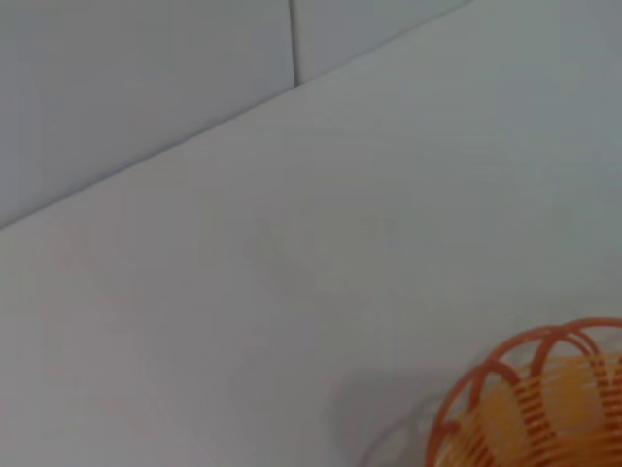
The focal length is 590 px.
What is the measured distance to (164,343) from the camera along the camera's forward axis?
27.2 centimetres

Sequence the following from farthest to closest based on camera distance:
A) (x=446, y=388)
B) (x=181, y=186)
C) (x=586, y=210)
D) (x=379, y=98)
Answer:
(x=379, y=98) > (x=181, y=186) > (x=586, y=210) > (x=446, y=388)

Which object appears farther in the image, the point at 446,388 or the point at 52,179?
the point at 52,179

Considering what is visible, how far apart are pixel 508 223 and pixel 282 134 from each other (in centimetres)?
14.6

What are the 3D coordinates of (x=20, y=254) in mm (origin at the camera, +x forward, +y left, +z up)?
(316, 150, -10)

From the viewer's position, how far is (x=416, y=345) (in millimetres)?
262

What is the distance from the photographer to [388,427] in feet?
0.78

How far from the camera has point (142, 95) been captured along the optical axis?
326 millimetres

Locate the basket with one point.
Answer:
(530, 409)

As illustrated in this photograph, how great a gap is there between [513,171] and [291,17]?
0.16 meters

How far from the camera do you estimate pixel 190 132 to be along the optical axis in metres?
0.36

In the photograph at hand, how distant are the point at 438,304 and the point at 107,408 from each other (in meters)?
0.15

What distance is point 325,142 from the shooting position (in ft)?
1.19

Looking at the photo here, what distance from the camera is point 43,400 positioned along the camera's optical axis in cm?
25.7

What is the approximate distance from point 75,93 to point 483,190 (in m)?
0.22

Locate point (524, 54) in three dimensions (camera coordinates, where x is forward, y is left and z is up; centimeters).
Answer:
(41.1, -15.1, 12.5)

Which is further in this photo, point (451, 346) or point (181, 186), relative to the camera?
point (181, 186)

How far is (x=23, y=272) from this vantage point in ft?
1.01
